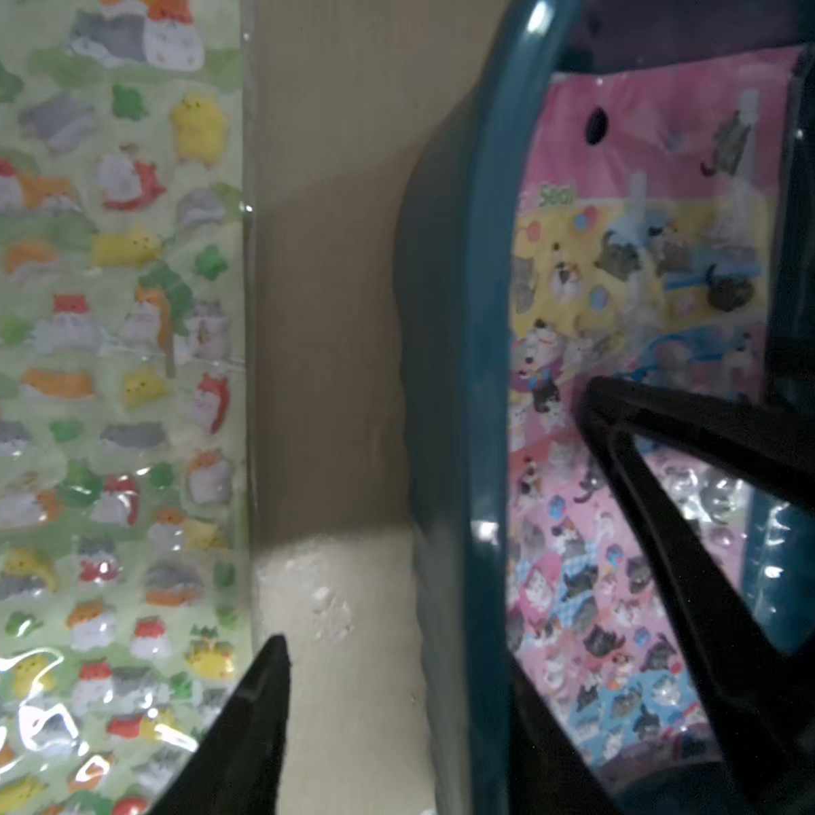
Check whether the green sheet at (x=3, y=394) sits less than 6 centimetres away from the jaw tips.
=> no
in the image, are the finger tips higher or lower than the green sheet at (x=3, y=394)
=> lower
